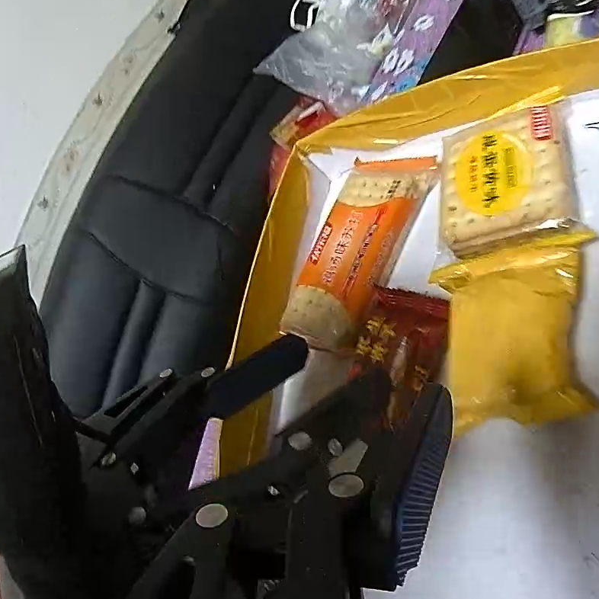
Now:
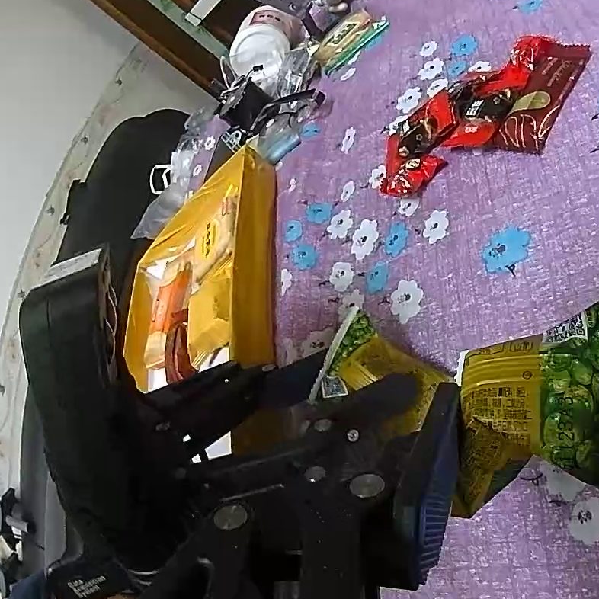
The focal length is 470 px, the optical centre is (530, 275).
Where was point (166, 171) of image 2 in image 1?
[314, 6]
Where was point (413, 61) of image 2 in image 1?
out of view
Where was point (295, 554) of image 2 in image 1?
on the gripper
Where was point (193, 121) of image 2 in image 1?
out of view
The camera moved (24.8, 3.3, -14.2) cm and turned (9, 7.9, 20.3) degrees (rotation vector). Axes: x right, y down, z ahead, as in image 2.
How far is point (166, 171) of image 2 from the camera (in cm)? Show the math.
In image 1: (314, 6)
Lens distortion: too large to triangulate
Depth ≈ 109.2 cm
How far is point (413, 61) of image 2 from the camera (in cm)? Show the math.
In image 1: out of view, so can't triangulate
Depth ≈ 36.1 cm
